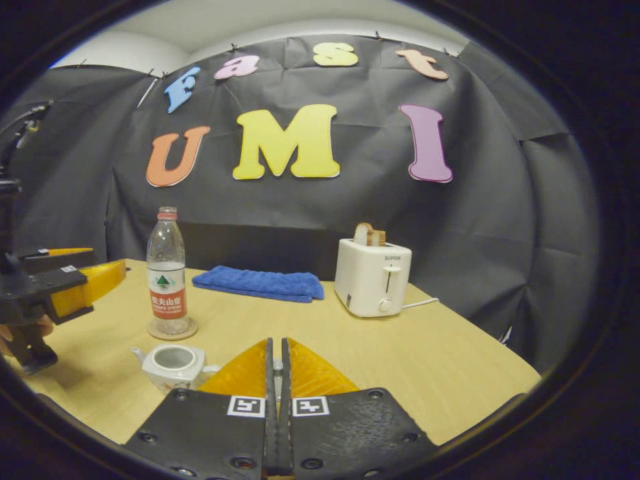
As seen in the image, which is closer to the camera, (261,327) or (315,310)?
(261,327)

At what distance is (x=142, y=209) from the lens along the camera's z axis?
74.2 cm

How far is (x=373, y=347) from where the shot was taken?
1.023ft

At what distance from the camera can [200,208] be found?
0.730 metres

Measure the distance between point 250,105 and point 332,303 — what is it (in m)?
0.863

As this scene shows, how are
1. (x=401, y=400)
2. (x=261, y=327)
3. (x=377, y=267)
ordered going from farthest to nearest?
(x=377, y=267), (x=261, y=327), (x=401, y=400)

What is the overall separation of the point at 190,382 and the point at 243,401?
0.419 ft

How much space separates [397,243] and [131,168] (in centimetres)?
119.0

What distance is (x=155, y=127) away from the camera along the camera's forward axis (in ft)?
2.423

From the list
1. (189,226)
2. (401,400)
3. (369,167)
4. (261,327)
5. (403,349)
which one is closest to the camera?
(401,400)

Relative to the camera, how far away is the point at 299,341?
32.4cm

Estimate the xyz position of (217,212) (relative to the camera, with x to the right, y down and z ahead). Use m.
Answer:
(-0.363, -0.121, 0.724)

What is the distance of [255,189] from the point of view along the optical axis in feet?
2.327

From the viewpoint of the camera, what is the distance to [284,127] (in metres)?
0.682

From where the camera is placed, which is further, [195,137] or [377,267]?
[195,137]

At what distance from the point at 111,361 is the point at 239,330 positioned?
0.770ft

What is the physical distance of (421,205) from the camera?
0.639 meters

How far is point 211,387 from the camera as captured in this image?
0.220 ft

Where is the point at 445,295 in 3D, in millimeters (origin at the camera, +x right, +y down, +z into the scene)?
(444, 197, 652)

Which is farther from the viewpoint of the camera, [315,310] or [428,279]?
[428,279]

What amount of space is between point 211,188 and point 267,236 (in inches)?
12.04

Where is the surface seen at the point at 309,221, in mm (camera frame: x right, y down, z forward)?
(-33, -69, 690)

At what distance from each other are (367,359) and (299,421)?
0.273 m
